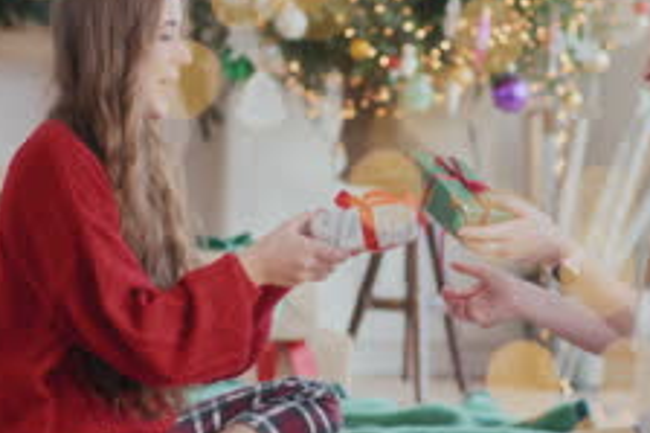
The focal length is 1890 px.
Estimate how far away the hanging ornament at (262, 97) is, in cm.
606.6
